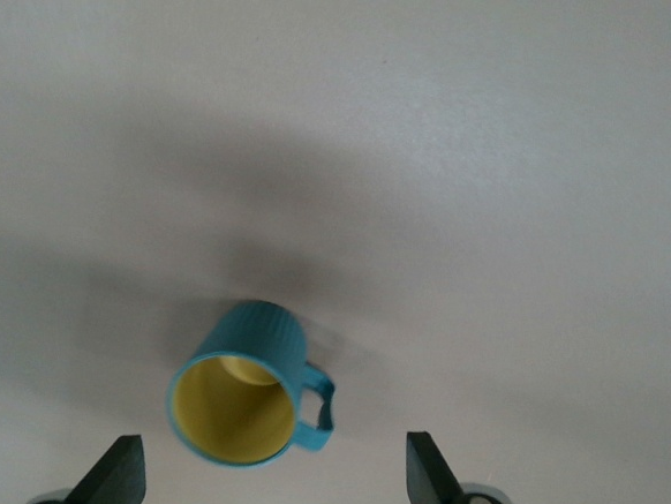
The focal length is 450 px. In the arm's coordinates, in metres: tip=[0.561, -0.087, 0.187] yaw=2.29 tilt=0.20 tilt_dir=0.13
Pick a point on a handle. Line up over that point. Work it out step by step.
Handle: at (310, 437)
Spot straight below the gripper: (316, 287)
Offset right in the image ≈ 0.002 m
Offset up in the image ≈ -0.088 m
Image right, in the arm's axes = (cos(yaw), sin(yaw)) = (cos(2.29), sin(2.29)) = (-0.659, 0.752)
Image up, in the arm's axes = (-sin(yaw), cos(yaw)) = (-0.752, -0.659)
Move = offset right × image right + offset up × image up = 0.002 × (-0.659, 0.752) + (-0.088) × (-0.752, -0.659) = (0.065, 0.059) m
New position = tip + move = (0.561, -0.087) + (0.065, 0.059) = (0.626, -0.028) m
Distance to move = √(0.065² + 0.059²) = 0.088 m
Lined up before the move (within 0.02 m)? 0.088 ≥ 0.02, so no
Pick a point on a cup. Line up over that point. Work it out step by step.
Cup: at (234, 398)
Spot straight below the gripper: (316, 287)
Offset right in the image ≈ -0.060 m
Offset up in the image ≈ -0.082 m
Image right, in the arm's axes = (cos(yaw), sin(yaw)) = (cos(2.29), sin(2.29)) = (-0.659, 0.752)
Image up, in the arm's axes = (-sin(yaw), cos(yaw)) = (-0.752, -0.659)
Move = offset right × image right + offset up × image up = -0.060 × (-0.659, 0.752) + (-0.082) × (-0.752, -0.659) = (0.101, 0.009) m
New position = tip + move = (0.561, -0.087) + (0.101, 0.009) = (0.662, -0.078) m
Distance to move = √(0.101² + 0.009²) = 0.101 m
Lined up before the move (within 0.02 m)? 0.101 ≥ 0.02, so no
